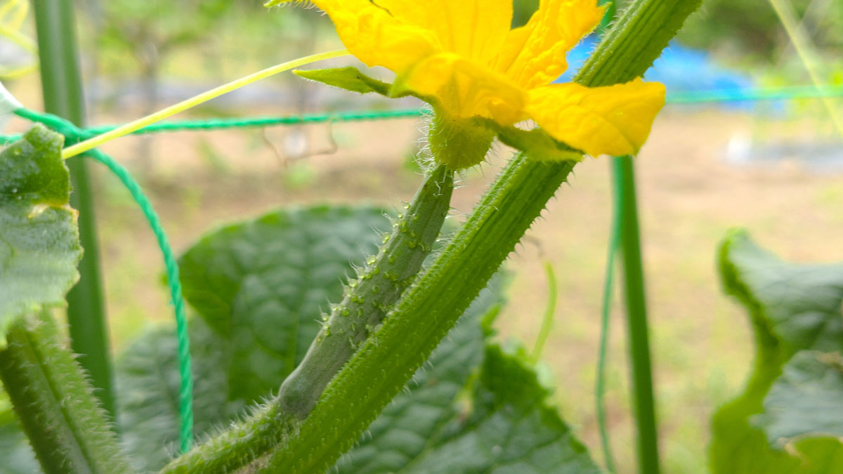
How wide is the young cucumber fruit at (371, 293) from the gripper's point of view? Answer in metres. A gripper closing on the young cucumber fruit at (371, 293) needs an opening of about 0.007 metres.
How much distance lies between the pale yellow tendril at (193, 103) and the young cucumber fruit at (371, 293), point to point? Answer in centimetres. The Euclidean distance from the pale yellow tendril at (193, 103) to the young cucumber fruit at (371, 293) measures 4.4 centimetres.
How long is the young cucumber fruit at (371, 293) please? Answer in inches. The physical length of the young cucumber fruit at (371, 293) comes to roughly 1.8 inches.
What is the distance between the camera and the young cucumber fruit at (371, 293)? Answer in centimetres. The young cucumber fruit at (371, 293) lies at roughly 15.8 centimetres from the camera.
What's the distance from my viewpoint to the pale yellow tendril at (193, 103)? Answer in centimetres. The pale yellow tendril at (193, 103) lies at roughly 16.5 centimetres from the camera.
